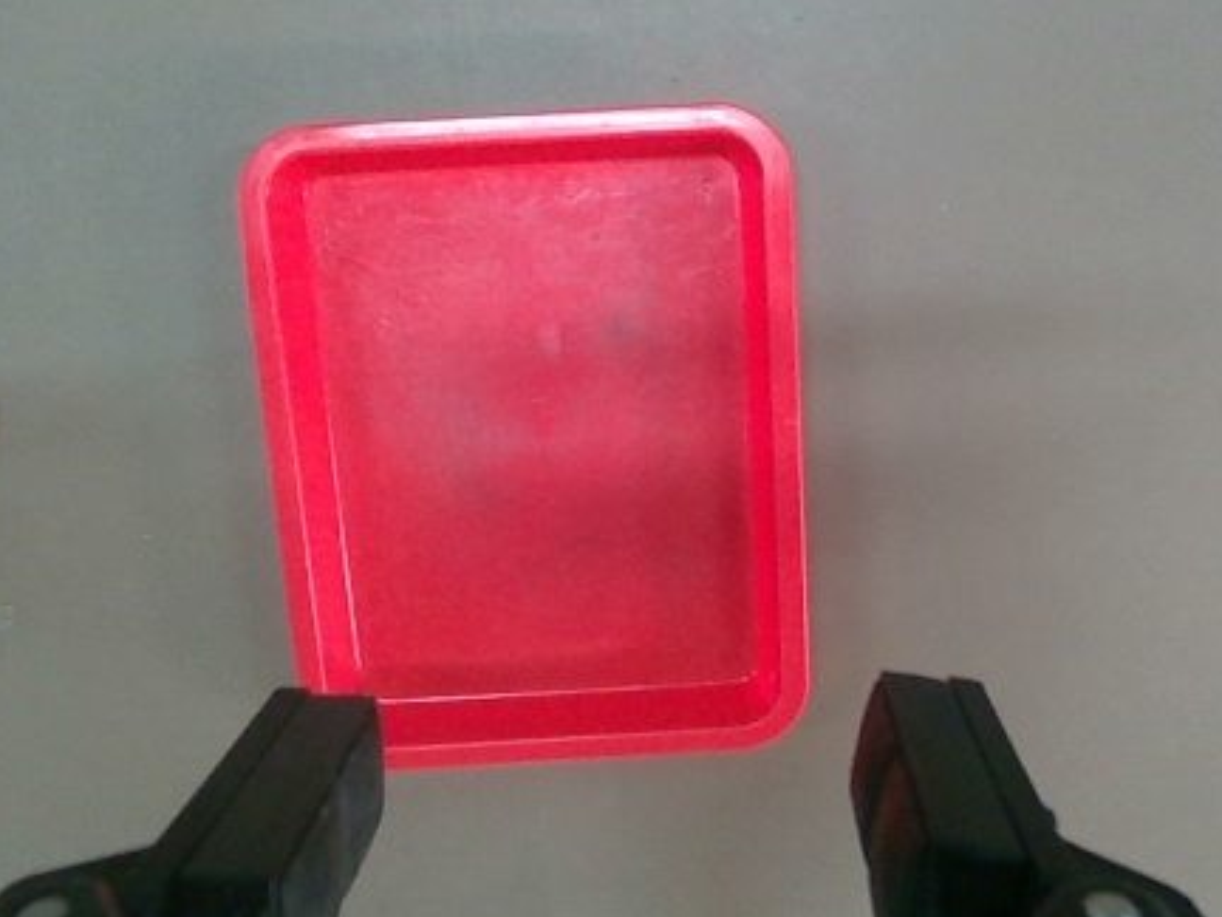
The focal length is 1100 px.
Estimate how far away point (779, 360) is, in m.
0.542
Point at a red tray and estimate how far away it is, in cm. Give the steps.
Position in the image: (524, 318)
Opposite edges: (512, 116), (545, 757)
Span in the image = sqrt((545 - 512)^2 + (757 - 116)^2) = 642 px
Real span: about 33.2 cm
Distance from the camera = focal length * real span / span in the image = 1100 * 33.2 / 642 = 56.9 cm
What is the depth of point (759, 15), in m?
0.537
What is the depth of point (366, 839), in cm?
22.1
